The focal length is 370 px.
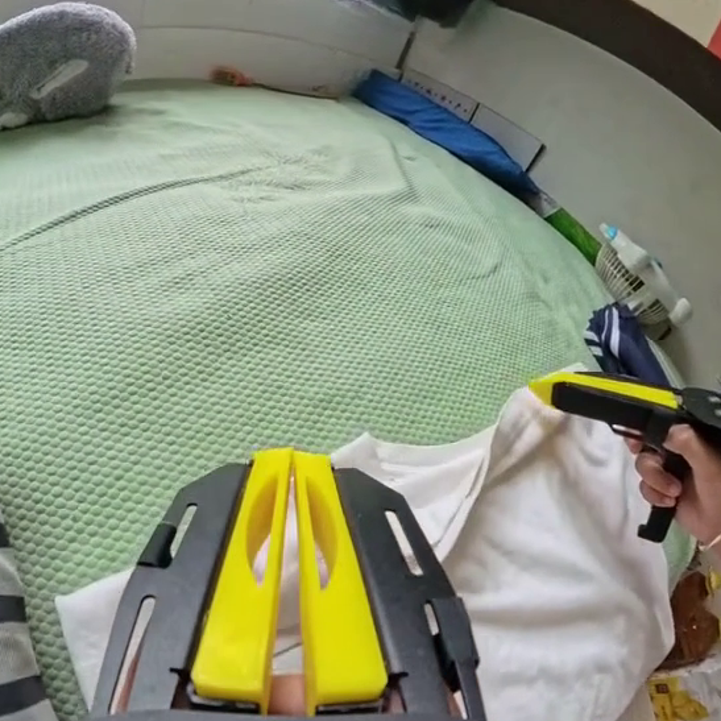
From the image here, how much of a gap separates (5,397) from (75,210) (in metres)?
0.291

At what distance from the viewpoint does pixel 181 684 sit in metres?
0.043

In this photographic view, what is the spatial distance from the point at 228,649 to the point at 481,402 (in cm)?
36.4

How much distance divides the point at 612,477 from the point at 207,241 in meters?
0.539

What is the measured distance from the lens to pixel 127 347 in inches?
10.41

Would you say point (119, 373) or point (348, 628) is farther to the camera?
point (119, 373)

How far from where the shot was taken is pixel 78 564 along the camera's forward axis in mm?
154

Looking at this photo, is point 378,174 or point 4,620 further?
point 378,174

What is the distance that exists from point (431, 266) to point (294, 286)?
227mm

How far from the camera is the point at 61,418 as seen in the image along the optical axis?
20.6 centimetres

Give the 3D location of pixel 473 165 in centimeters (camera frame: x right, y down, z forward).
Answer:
(39.6, -68.1, 121.4)

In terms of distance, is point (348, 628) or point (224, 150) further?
point (224, 150)

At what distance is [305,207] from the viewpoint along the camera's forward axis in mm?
524

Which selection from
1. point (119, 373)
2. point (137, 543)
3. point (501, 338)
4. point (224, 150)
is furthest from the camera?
point (224, 150)

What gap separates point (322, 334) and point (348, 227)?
0.223m

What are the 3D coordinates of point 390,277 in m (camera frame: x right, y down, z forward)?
(0.039, -0.104, 0.472)

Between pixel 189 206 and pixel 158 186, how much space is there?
8.3 cm

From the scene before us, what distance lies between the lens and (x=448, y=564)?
24.7cm

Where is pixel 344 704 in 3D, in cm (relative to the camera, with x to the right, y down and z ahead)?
(0.0, 6.1, 4.7)

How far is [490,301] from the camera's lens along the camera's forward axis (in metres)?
0.531

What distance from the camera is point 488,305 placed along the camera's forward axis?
51.9 centimetres

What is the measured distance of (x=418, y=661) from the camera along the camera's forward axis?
0.181 feet

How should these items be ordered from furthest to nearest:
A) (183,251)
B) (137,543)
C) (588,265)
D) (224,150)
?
(588,265) → (224,150) → (183,251) → (137,543)
